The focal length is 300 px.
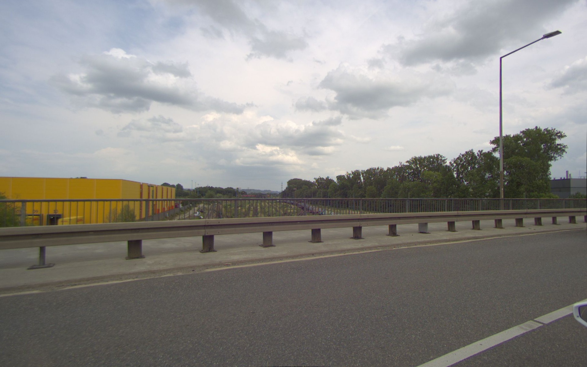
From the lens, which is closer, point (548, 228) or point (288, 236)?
point (288, 236)

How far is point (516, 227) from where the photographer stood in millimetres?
10660

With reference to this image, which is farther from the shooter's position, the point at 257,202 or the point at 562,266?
the point at 257,202

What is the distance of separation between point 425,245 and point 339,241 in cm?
212

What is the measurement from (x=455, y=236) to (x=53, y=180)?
9816 centimetres

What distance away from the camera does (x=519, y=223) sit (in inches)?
461

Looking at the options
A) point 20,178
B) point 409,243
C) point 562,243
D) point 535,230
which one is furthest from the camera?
point 20,178

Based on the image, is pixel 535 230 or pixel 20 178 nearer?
pixel 535 230

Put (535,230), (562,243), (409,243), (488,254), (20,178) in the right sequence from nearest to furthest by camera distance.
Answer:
(488,254) < (409,243) < (562,243) < (535,230) < (20,178)

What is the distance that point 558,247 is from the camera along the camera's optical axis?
7.41 m

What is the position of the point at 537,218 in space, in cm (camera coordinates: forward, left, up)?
(1360, -1094, -143)

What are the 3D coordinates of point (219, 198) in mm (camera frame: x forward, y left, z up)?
(9014, 2285, -363)

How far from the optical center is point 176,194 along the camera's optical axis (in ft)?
27.5

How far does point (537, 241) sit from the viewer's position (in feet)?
27.1

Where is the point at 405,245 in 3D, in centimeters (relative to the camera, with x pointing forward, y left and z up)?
(714, -261, -136)

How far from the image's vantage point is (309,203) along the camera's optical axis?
1061cm

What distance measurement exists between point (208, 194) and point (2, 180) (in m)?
98.5

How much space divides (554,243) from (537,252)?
1.68 metres

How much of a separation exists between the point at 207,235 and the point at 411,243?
15.8 feet

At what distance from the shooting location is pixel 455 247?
7.20 metres

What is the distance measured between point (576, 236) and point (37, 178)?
10250 cm

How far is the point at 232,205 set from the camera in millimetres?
9139

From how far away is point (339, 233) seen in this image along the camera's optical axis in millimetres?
8323
